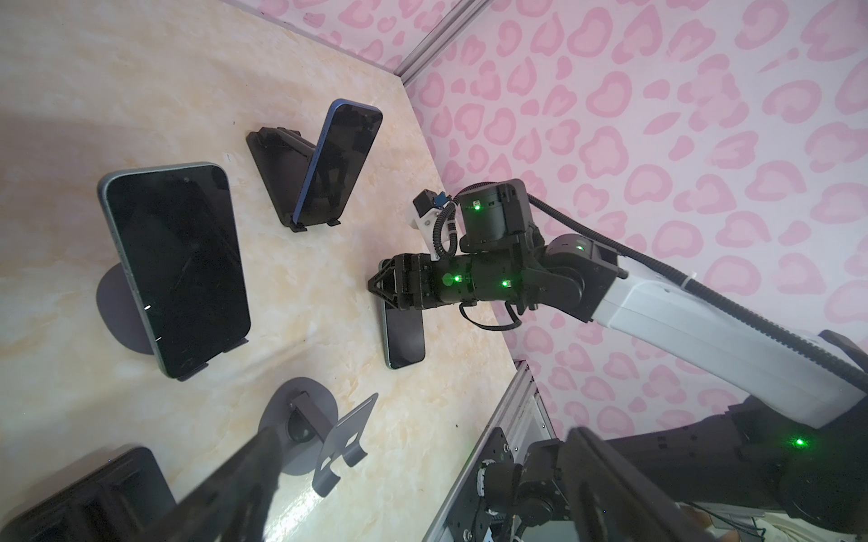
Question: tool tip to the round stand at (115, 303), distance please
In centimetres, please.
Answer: 28.1 cm

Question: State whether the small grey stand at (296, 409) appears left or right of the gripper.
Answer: left

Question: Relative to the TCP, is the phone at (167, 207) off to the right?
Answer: no

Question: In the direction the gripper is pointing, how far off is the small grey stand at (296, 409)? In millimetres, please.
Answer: 153 mm

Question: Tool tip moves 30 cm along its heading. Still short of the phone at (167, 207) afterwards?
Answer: no

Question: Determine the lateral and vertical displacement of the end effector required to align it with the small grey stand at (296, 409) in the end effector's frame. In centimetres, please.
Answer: 12.2 cm to the left and 16.3 cm down

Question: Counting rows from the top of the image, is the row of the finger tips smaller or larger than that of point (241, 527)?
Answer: smaller

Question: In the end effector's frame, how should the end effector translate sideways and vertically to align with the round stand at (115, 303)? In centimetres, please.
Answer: 23.8 cm to the left and 4.0 cm down

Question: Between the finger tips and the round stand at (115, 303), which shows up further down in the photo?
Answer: the finger tips

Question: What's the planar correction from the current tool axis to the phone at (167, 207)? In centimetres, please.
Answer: 16.1 cm to the left and 3.5 cm up

